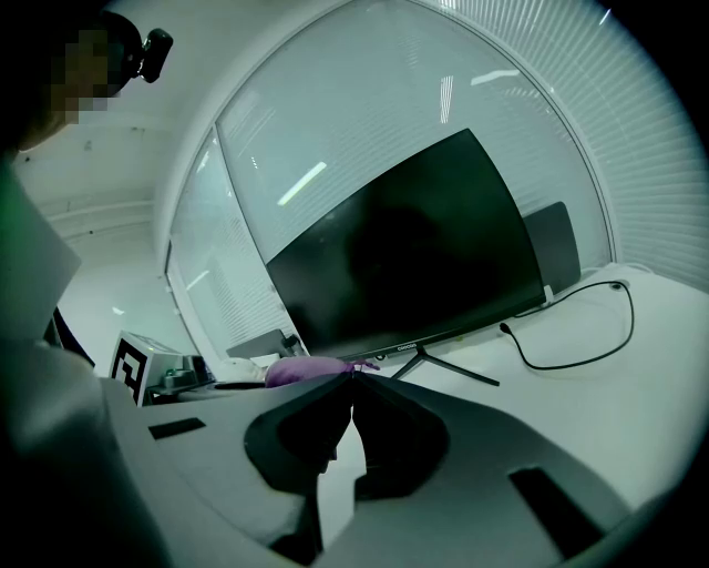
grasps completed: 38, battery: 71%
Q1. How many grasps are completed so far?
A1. 38 grasps have been completed.

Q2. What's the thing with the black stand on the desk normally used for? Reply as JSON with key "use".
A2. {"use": "displaying images or video from a computer"}

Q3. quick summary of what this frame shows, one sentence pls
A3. A fisheye view past a gripper's jaws of a white desk with a black monitor, a loose black cable and a purple item, with glass panels behind and a person partly in view at the left.

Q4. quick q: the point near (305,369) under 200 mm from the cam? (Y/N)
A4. Y

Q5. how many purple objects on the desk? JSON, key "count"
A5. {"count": 1}

